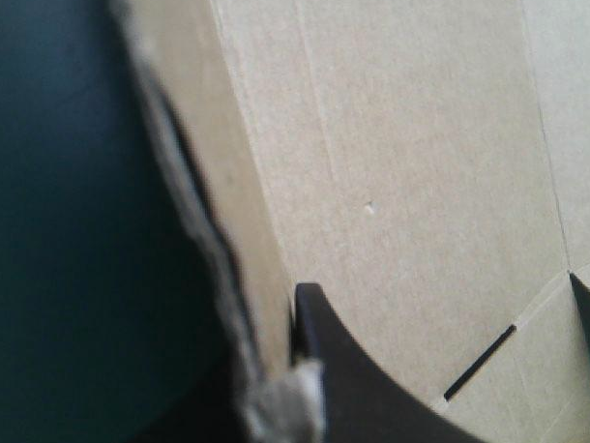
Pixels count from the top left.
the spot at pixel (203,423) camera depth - 0.065 meters
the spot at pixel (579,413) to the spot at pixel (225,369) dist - 0.293 meters
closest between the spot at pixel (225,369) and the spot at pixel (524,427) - The spot at pixel (225,369)
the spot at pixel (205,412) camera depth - 0.069 meters
